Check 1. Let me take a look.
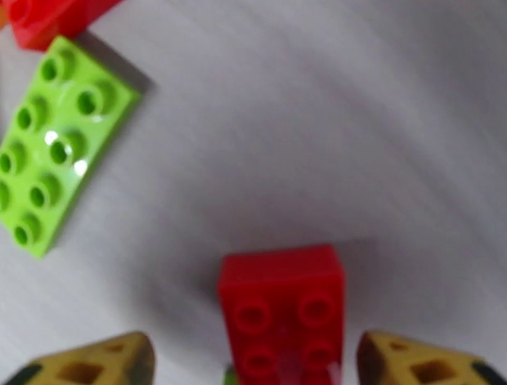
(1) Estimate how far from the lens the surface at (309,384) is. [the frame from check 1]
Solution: 87mm
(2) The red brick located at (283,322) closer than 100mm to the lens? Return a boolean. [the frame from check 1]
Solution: True
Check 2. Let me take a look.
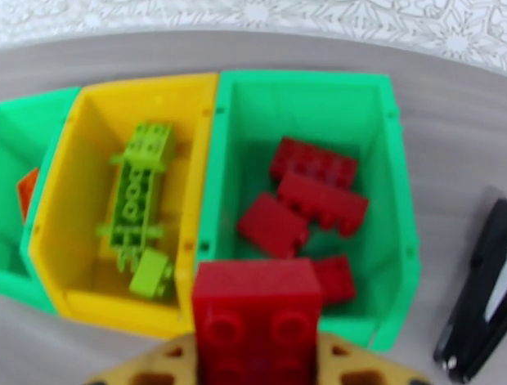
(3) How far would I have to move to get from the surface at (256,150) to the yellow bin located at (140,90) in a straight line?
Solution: 108mm
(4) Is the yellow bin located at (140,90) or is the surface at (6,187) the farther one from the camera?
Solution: The surface at (6,187)
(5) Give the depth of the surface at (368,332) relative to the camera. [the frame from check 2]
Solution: 189mm
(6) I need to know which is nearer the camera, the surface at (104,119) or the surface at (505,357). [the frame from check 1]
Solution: The surface at (104,119)
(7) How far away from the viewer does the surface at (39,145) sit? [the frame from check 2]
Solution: 313mm
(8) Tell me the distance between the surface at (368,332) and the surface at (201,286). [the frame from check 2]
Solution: 151mm
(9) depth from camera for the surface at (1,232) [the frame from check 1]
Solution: 103mm
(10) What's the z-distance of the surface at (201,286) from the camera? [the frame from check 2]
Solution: 80mm
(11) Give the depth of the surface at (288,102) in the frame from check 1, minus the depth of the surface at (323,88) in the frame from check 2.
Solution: -133mm
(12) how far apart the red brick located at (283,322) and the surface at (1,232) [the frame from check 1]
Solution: 108mm
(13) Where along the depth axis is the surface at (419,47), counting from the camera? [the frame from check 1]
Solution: 84mm
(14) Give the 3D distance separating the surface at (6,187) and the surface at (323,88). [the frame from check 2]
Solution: 313mm
